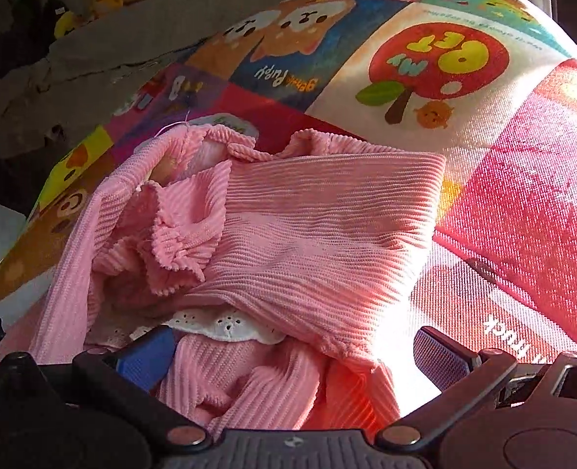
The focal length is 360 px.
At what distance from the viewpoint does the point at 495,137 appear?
0.718 feet

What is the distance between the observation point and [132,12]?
4.254ft

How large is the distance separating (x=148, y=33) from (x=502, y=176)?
1.56 metres

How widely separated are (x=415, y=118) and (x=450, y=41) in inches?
4.08

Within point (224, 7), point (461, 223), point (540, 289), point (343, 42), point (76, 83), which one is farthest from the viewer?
point (76, 83)

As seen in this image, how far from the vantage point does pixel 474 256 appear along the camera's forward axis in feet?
0.66

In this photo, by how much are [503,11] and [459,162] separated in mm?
243

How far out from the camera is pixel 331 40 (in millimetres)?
388

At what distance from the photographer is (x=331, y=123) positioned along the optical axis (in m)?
0.33

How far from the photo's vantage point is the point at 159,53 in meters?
1.33

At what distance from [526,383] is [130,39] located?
1749mm

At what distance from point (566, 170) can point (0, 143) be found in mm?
2192

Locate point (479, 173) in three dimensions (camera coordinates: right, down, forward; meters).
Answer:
(0.126, -0.041, 0.217)

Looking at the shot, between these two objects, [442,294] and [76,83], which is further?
[76,83]

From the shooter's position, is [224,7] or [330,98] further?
[224,7]

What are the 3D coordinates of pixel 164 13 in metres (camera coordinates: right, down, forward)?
(-0.511, -0.909, 1.239)

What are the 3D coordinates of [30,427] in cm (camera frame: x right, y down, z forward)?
(-5.1, 3.7, 5.1)

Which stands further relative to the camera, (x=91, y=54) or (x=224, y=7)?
(x=91, y=54)

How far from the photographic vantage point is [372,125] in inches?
11.62

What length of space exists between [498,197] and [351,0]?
1.211 ft

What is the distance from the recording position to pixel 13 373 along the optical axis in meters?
0.07

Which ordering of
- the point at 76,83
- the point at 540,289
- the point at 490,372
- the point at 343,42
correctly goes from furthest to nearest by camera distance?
the point at 76,83 → the point at 343,42 → the point at 540,289 → the point at 490,372

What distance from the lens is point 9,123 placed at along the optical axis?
144.4 centimetres
